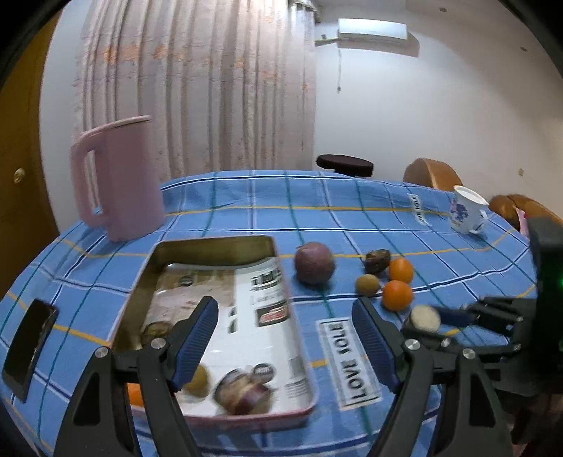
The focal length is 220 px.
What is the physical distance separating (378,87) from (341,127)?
0.73 meters

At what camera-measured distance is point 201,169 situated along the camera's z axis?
1218 mm

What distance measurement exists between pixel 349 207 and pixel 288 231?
165 millimetres

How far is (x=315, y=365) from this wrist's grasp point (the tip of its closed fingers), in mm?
84

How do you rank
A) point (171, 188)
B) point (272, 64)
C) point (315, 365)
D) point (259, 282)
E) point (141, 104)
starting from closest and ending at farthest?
point (315, 365) < point (259, 282) < point (171, 188) < point (141, 104) < point (272, 64)

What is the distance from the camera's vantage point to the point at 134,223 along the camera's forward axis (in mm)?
321

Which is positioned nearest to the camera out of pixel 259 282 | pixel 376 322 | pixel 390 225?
pixel 376 322

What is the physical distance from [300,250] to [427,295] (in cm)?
18.2

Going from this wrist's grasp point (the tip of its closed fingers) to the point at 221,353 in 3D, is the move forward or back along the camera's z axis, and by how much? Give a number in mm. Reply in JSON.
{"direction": "forward", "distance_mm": 39}

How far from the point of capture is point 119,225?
0.30 metres

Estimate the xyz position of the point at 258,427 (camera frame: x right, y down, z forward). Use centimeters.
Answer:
(-1.7, 12.2, 10.3)

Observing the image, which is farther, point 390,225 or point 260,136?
point 260,136

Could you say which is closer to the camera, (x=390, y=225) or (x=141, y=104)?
(x=390, y=225)

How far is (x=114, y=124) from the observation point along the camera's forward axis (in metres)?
0.22

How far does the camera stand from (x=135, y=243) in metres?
0.31

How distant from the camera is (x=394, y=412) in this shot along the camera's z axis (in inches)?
1.65

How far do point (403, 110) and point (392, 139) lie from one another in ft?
1.32

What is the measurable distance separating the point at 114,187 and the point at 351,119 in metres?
2.65

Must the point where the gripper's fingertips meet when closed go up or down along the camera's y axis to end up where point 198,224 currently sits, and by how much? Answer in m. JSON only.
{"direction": "up", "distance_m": 0.068}

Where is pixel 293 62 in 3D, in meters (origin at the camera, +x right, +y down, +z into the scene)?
(0.101, -1.807, 1.612)

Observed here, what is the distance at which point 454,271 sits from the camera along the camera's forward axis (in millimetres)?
271

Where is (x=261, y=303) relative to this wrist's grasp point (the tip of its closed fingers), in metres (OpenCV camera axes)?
(-0.023, 0.031, 0.093)

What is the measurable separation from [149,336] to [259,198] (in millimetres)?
345

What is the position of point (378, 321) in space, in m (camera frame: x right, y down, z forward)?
(0.043, 0.036, 0.088)

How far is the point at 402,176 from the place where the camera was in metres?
2.30

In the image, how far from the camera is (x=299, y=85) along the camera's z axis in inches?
73.35

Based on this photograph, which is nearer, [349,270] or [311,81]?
[349,270]
